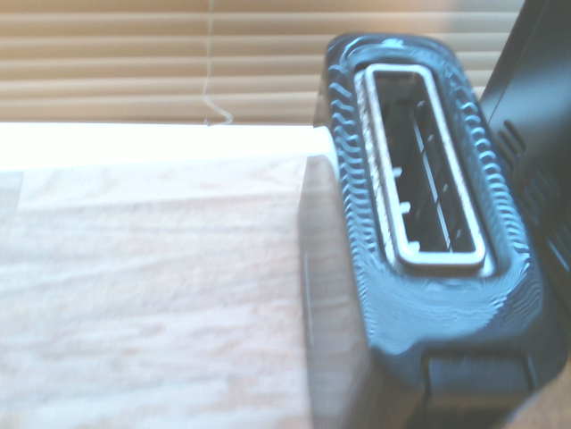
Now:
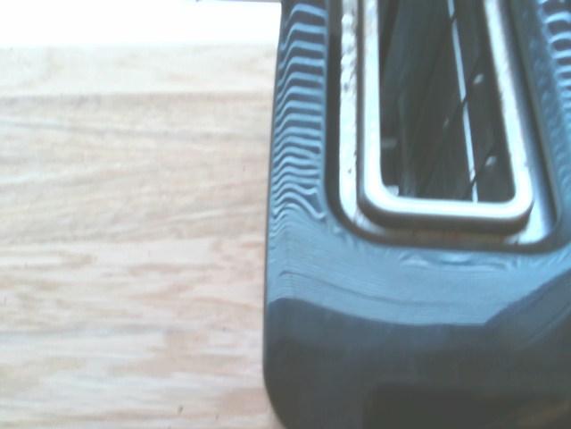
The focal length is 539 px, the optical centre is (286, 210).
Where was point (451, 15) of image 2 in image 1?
[421, 150]
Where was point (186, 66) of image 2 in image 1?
[212, 177]
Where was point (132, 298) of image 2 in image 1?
[197, 355]
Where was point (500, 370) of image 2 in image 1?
[484, 337]
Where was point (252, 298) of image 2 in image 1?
[286, 347]
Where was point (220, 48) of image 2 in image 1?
[236, 163]
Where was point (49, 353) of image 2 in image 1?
[139, 401]
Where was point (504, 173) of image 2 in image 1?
[469, 239]
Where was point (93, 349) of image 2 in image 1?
[173, 395]
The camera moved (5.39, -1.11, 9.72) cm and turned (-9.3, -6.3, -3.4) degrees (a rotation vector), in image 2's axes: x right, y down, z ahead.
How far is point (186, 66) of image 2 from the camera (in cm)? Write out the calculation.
Same point in image 1: (212, 177)
Lens distortion: small
With the camera's turn undone = (212, 177) rotated by (9.3, 6.3, 3.4) degrees = (276, 85)
Shift in x = 276 - 186 = 90 px
Pixels from centre = 276 - 286 = -10 px
Depth = (focal length * move right - pixels from centre * move ahead) / shift = (539 * 5.39 - (-10) * 9.72) / 90 = (2905.21 - (-97.2)) / 90 = 3002.41 / 90 = 33.4 cm
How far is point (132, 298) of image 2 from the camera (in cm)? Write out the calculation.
Same point in image 1: (197, 355)
Lens distortion: small
With the camera's turn undone = (197, 355) rotated by (9.3, 6.3, 3.4) degrees = (253, 260)
Shift in x = 253 - 132 = 121 px
Pixels from centre = 253 - 286 = -33 px
Depth = (focal length * move right - pixels from centre * move ahead) / shift = (539 * 5.39 - (-33) * 9.72) / 121 = (2905.21 - (-320.76)) / 121 = 3225.97 / 121 = 26.7 cm
